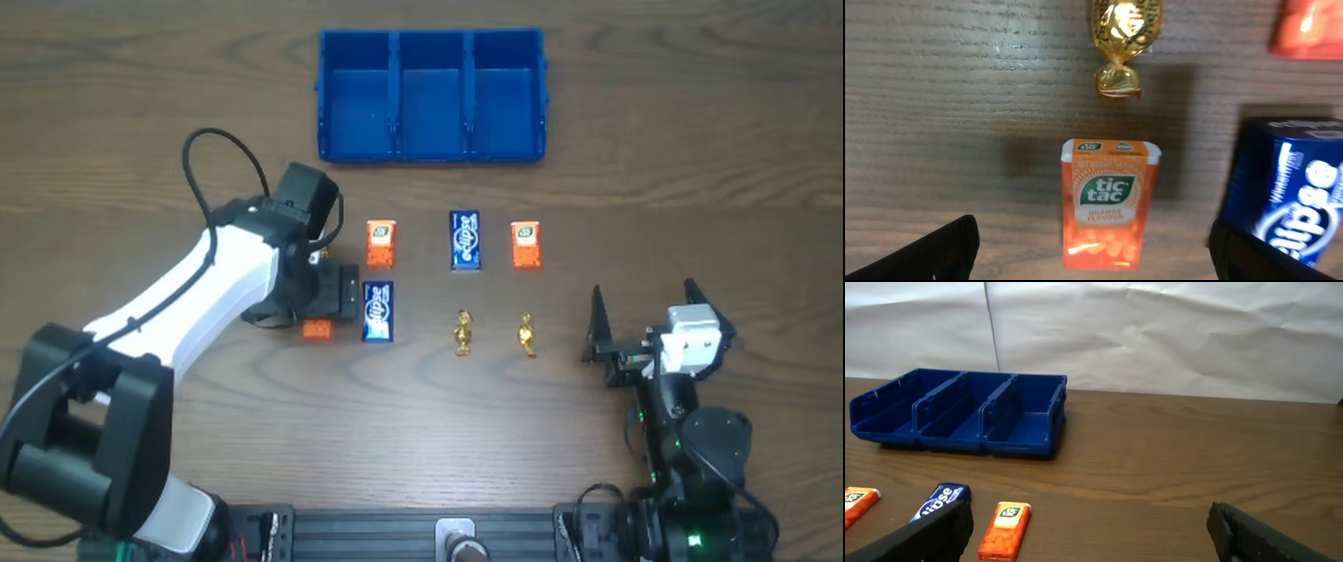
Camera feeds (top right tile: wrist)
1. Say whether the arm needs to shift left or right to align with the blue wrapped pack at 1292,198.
right
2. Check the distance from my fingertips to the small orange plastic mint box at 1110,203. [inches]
~0.6 in
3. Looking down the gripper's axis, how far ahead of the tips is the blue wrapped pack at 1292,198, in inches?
~0.4 in
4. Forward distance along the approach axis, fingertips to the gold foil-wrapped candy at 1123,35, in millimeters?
~19 mm
